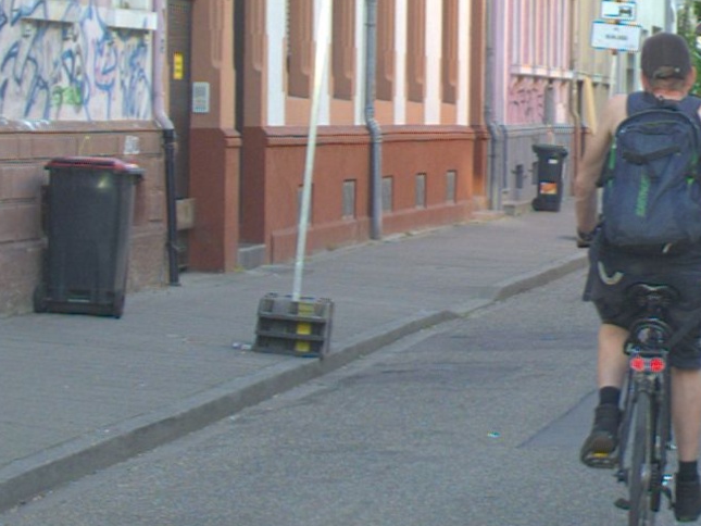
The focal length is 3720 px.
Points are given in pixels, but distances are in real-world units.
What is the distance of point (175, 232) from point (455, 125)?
50.2ft

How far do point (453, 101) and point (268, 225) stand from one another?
11.3m

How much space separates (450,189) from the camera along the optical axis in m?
42.7

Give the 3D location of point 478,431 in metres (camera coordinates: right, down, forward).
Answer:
(0.62, 0.81, 18.07)

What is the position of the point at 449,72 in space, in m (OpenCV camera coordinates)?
(1.15, -2.22, 43.46)

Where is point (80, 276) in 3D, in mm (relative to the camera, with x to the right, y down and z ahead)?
(-1790, 86, 24827)

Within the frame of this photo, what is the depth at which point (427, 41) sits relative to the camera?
4131 centimetres

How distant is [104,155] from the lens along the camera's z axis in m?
24.6

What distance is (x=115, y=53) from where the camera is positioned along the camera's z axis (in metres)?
26.6

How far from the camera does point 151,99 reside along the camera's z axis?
90.6 feet

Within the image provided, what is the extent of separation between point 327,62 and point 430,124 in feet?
17.7

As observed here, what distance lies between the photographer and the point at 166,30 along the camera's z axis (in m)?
28.1

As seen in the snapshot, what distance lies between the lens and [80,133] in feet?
82.6

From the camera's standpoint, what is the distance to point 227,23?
103 feet

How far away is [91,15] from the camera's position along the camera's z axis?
25614 millimetres
